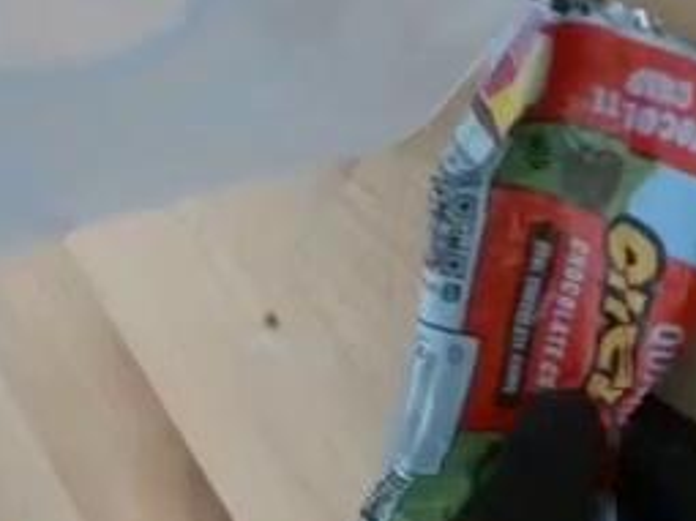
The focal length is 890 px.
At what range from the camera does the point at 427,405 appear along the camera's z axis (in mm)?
106

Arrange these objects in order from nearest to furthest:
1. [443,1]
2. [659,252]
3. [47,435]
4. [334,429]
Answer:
[659,252] < [443,1] < [334,429] < [47,435]

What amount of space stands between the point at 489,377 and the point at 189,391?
0.083 metres

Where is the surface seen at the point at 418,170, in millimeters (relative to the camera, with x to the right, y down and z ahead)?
(10, -12, 124)

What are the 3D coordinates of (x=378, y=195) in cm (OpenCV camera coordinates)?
(0.5, -0.9, 13.0)

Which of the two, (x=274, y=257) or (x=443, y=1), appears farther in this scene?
(x=274, y=257)

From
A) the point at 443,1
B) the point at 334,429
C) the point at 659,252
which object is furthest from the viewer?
the point at 334,429

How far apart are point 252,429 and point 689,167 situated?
0.318ft

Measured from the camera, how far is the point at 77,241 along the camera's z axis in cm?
18.9

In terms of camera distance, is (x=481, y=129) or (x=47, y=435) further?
(x=47, y=435)

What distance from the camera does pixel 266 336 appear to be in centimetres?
15.4

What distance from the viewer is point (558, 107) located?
97mm

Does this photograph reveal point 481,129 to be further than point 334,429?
No

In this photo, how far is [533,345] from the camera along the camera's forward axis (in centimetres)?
10.1

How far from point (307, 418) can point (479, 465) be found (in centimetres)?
5.0

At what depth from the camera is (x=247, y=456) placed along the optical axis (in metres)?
0.163

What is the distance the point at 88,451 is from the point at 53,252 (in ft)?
0.141

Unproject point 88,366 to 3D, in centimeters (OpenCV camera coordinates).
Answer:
(-5.2, 2.2, 19.6)

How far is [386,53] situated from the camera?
0.123 meters

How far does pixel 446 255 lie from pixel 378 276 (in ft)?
0.098

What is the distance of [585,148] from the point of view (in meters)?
0.095

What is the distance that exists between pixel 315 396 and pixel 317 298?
0.66 inches

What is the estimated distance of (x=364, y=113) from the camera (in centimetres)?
12.8
